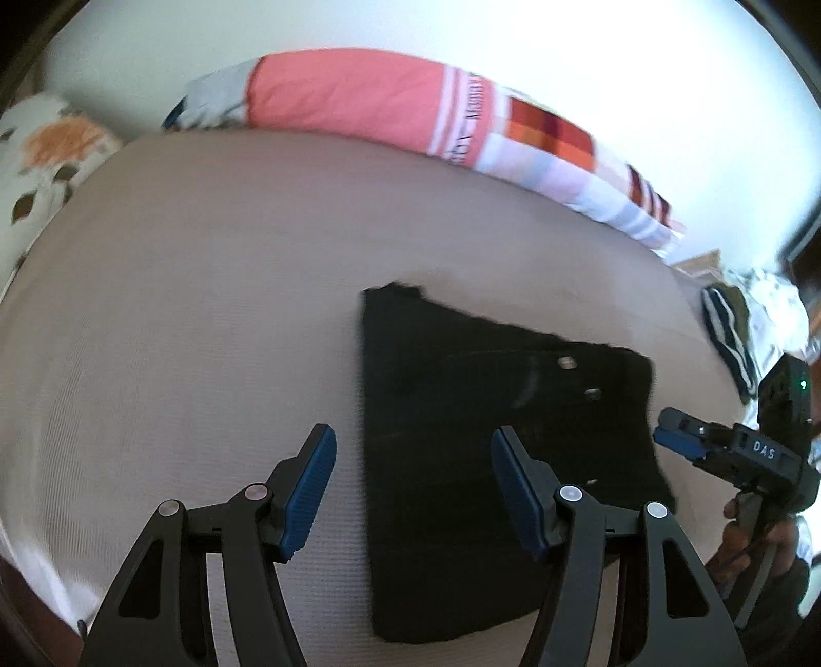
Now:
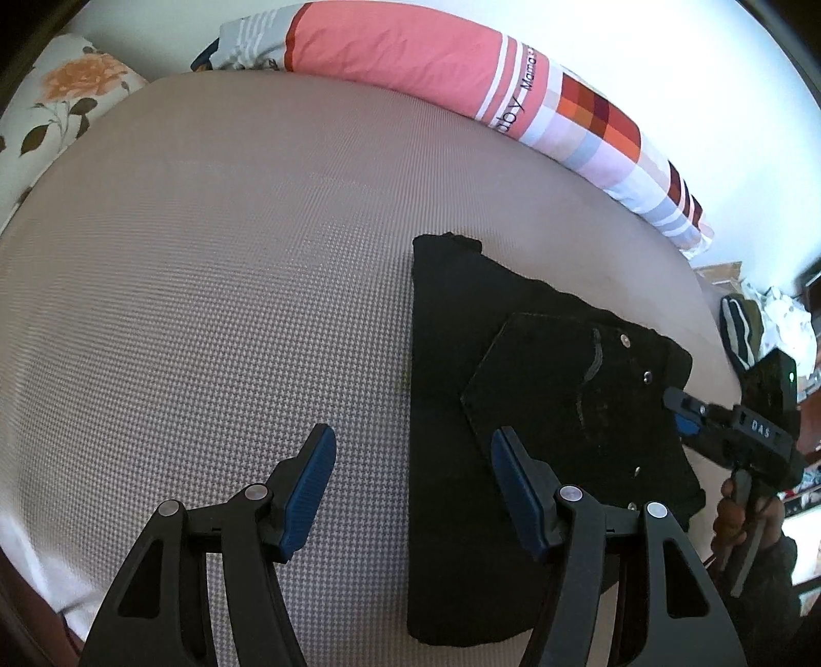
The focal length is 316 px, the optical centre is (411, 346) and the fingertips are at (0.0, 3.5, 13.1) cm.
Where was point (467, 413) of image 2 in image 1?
[421, 440]
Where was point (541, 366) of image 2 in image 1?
[480, 398]
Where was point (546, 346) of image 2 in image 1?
[485, 379]
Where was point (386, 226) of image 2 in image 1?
[337, 277]
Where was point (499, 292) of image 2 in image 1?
[440, 332]
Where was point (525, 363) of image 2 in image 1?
[464, 397]
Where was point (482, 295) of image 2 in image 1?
[423, 339]
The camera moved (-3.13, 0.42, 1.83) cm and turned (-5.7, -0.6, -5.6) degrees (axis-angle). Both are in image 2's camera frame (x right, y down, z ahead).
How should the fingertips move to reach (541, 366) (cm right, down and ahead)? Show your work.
Same point in image 1: (480, 398)
Lens distortion: too large to triangulate
Estimated depth ~ 17.5 cm
Right of the camera ~ 7.7 cm
Down from the camera ~ 1.2 cm
From the fingertips = (right, down, depth) - fingertips = (7.7, 1.2, 17.5) - (0.0, 3.5, 13.1) = (7.7, -2.3, 4.4) cm
Between the fingers? no
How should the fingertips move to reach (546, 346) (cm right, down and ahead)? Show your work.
Same point in image 1: (485, 379)
Lens distortion: too large to triangulate
Estimated depth ~ 17.9 cm
Right of the camera ~ 8.2 cm
Down from the camera ~ 0.0 cm
From the fingertips = (right, down, depth) - fingertips = (8.2, 0.0, 17.9) - (0.0, 3.5, 13.1) = (8.2, -3.5, 4.8) cm
Between the fingers? no
